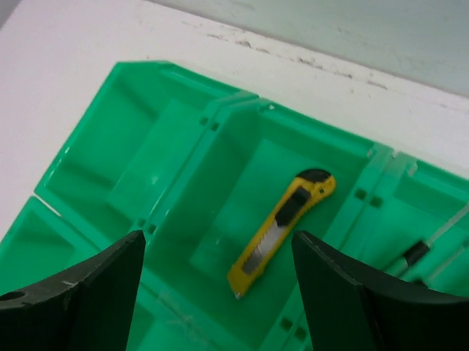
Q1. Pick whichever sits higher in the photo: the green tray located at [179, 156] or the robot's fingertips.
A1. the green tray located at [179, 156]

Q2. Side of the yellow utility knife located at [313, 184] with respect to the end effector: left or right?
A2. right

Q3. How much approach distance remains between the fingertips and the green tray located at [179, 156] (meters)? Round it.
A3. roughly 0.09 meters

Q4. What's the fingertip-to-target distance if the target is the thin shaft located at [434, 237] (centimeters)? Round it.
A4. roughly 17 centimeters

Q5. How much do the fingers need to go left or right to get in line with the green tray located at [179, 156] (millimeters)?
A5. left by 29 millimeters

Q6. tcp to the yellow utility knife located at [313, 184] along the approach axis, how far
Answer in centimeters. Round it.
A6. roughly 10 centimeters

